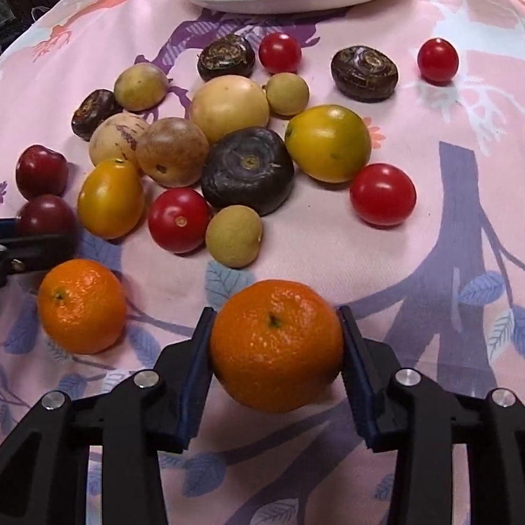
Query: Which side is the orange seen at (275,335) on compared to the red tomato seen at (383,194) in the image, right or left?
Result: left
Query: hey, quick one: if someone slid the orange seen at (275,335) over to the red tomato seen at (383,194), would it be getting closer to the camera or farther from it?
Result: farther
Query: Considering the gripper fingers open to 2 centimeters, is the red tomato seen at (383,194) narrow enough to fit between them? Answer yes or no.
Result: no
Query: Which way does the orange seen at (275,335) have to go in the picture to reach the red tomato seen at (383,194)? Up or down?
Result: up
